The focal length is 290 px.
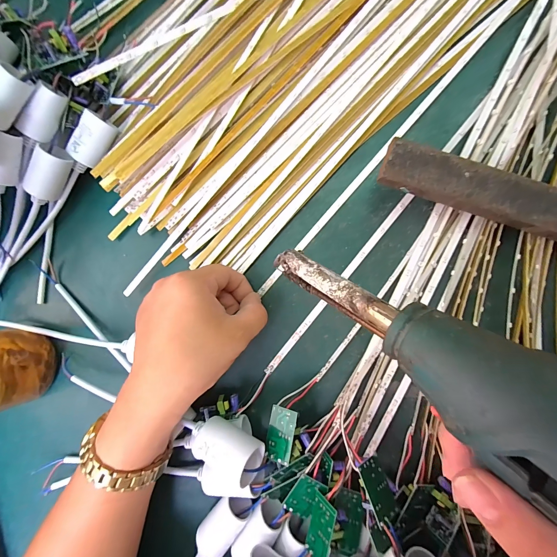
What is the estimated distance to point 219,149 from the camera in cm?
24.6

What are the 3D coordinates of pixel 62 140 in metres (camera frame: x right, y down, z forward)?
(-0.193, -0.124, 0.256)

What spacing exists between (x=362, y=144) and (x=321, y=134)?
36 millimetres

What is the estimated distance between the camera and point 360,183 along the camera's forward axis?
0.242 m

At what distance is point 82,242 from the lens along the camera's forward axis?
283 mm

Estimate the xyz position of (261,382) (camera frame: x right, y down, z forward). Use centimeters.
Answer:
(-1.5, 8.8, 24.3)

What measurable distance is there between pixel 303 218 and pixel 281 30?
0.155m

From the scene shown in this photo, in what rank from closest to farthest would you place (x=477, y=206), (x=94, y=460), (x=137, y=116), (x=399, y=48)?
(x=94, y=460), (x=477, y=206), (x=399, y=48), (x=137, y=116)

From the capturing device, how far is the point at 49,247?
0.936 ft

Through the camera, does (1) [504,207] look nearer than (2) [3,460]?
Yes

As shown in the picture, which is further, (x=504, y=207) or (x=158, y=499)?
(x=158, y=499)

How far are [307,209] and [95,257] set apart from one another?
210 mm

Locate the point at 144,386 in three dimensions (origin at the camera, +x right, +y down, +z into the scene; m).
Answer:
(-0.083, 0.067, 0.178)

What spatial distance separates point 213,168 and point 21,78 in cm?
15.4

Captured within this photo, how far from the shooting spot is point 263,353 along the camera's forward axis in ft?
0.822

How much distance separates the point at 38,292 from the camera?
0.923ft

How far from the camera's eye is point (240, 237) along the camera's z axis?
251 mm

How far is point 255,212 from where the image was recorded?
0.248 metres

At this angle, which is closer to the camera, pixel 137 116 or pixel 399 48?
pixel 399 48

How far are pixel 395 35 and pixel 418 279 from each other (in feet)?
0.660

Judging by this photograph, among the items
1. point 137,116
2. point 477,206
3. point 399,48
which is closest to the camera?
point 477,206

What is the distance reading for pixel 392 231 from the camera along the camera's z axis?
0.238m

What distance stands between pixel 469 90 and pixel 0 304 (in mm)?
477
